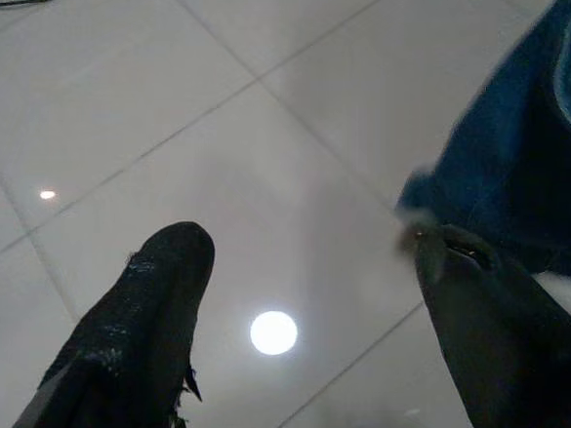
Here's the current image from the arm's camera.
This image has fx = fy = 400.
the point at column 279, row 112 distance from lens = 31.5 in
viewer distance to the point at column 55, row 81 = 34.2 in
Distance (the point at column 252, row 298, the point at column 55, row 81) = 26.1 in
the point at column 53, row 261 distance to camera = 27.7 in
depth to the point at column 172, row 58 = 34.1 in
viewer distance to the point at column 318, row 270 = 26.3 in
